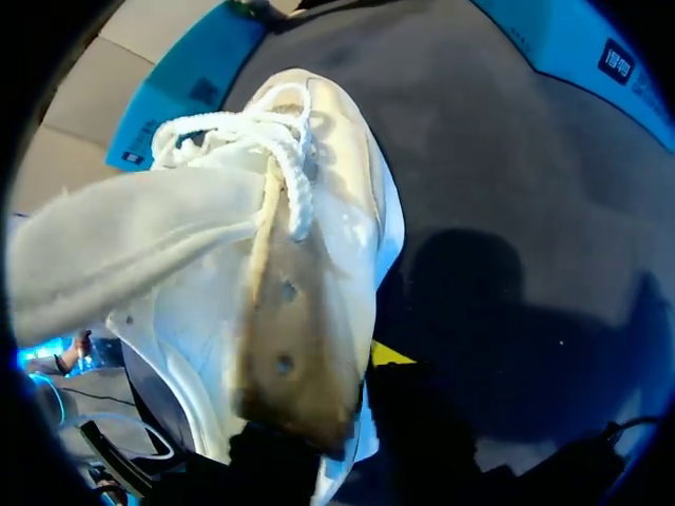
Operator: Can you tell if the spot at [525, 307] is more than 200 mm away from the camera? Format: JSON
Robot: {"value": false}
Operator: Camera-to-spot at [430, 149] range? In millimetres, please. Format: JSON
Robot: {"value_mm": 132}
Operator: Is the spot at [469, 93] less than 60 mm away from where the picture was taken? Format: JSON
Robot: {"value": false}
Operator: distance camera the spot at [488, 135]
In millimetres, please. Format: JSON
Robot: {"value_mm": 118}
